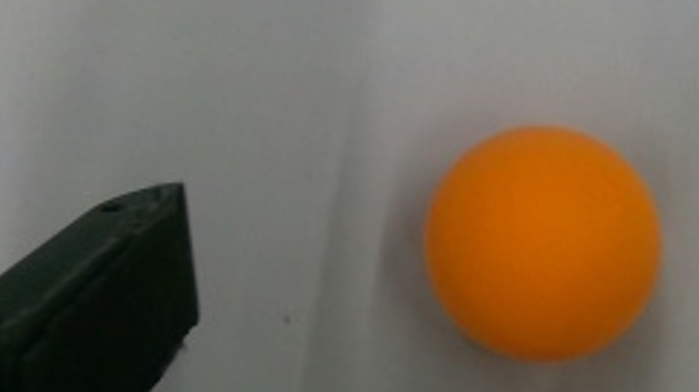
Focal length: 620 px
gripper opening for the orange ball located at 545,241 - 3.8 cm
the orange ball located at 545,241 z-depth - 9.4 cm
